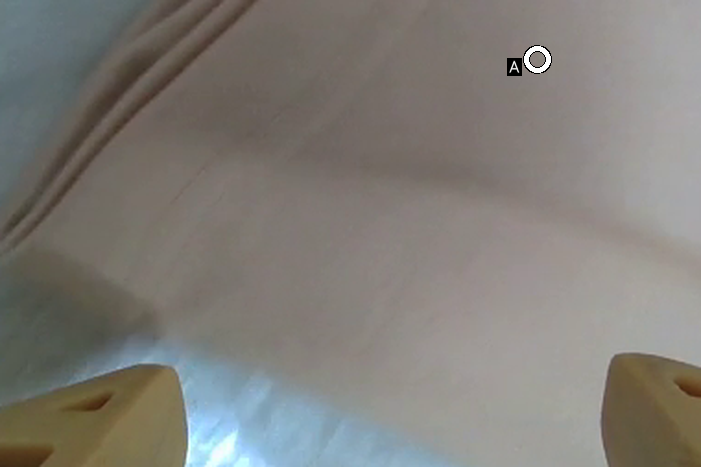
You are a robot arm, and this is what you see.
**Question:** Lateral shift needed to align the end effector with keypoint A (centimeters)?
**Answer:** Roughly 2.6 centimetres right.

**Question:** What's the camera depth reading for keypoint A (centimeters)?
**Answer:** Around 12.6 centimetres.

